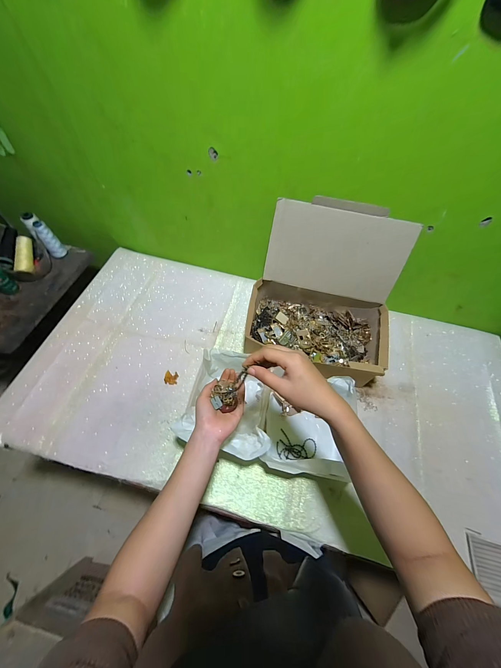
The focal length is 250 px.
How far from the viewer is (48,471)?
1.085 metres

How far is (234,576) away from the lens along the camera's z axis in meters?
0.257

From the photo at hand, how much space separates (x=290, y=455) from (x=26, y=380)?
0.636m

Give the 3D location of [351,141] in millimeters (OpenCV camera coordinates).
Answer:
(180, -342, 436)

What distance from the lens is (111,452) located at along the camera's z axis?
52.6cm

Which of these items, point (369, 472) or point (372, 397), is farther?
point (372, 397)

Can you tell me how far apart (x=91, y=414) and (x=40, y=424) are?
0.335 ft

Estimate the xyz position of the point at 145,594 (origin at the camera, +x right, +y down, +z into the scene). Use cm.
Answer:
(-11.8, 29.3, 27.5)

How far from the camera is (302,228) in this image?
0.567 meters

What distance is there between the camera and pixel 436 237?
1.872 ft

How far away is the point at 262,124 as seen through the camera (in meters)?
0.451

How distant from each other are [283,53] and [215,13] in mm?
108

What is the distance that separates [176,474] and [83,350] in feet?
1.491

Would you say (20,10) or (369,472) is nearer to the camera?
(369,472)

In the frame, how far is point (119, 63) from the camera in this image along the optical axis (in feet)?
1.393

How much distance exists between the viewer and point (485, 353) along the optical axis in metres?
0.659

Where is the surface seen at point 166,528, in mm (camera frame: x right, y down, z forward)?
(-108, 249, 314)

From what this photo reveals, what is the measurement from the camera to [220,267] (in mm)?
776

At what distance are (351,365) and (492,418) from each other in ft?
1.203

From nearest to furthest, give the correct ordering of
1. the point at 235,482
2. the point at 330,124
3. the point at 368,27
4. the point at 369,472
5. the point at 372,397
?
the point at 369,472 < the point at 368,27 < the point at 330,124 < the point at 235,482 < the point at 372,397

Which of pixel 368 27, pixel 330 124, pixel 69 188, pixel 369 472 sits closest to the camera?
pixel 369 472

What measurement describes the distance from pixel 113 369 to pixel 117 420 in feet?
0.430

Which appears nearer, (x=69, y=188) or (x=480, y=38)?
(x=480, y=38)
